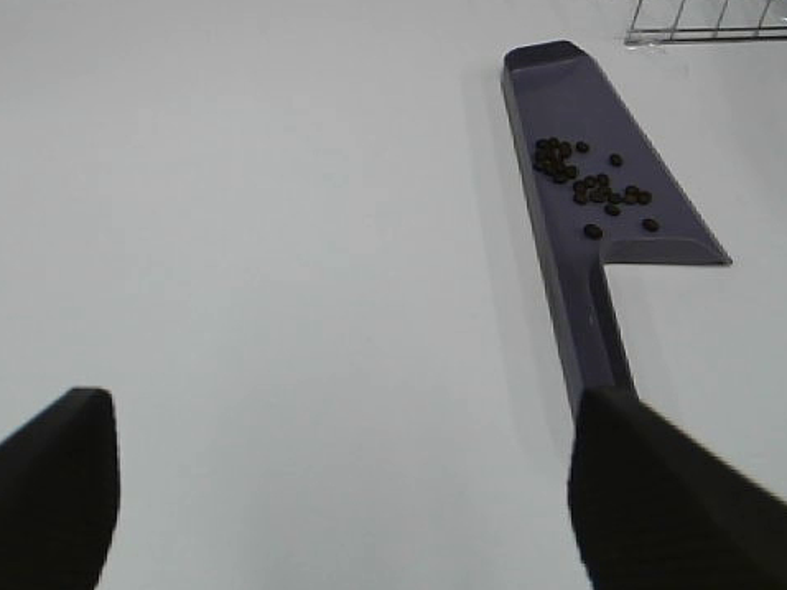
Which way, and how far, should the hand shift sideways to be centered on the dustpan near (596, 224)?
right 15.9cm
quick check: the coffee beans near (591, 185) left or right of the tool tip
right
